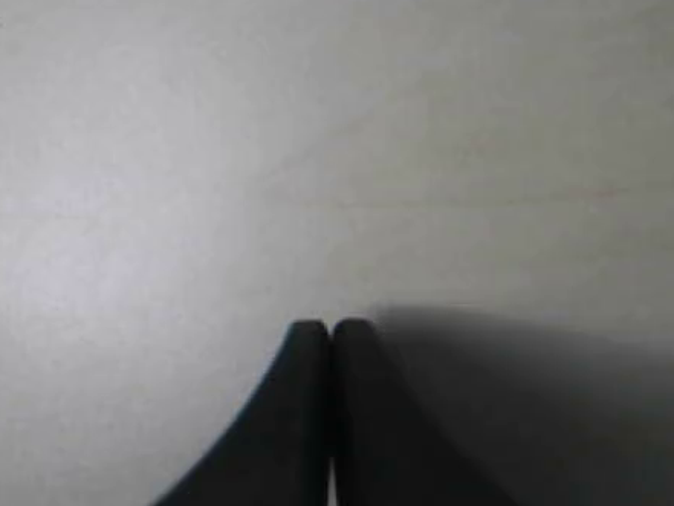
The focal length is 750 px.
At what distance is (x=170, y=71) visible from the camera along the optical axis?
0.14 meters

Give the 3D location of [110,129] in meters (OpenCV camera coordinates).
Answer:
(-0.045, -0.025, 0.149)

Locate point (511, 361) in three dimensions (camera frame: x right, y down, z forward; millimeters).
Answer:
(29, 18, 129)

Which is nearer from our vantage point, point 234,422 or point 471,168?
point 234,422

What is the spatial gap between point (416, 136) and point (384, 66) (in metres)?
0.01

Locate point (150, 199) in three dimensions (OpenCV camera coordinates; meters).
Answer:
(-0.037, -0.010, 0.146)

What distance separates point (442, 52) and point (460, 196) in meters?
0.03

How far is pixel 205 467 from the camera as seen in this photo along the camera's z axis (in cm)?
7.8

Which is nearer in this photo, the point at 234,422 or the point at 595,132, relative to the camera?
the point at 234,422

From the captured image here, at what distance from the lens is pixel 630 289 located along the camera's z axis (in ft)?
0.41

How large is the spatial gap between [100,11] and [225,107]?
35 mm

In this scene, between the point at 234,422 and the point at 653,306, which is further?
the point at 653,306

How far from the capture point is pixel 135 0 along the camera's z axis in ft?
0.48

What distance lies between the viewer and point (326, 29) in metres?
0.14

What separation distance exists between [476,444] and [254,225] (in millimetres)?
54

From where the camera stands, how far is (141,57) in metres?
0.15

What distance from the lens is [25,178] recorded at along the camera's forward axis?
0.15 m

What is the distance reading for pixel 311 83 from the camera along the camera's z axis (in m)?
0.14

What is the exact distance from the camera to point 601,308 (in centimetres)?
12.5

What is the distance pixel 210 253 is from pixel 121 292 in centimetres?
2.0

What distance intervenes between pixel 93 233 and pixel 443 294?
0.07m
